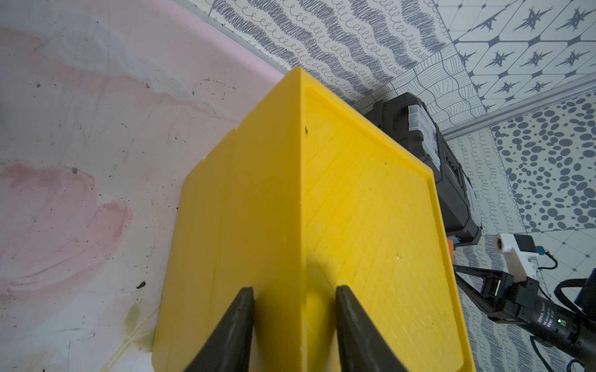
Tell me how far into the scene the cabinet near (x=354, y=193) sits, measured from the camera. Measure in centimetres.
13.1 cm
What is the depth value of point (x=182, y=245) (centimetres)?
20.9 cm
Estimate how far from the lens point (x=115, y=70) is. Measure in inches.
10.0 in
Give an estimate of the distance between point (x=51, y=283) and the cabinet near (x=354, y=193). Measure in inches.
10.5 in
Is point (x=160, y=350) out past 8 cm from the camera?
yes
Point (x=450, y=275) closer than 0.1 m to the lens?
no
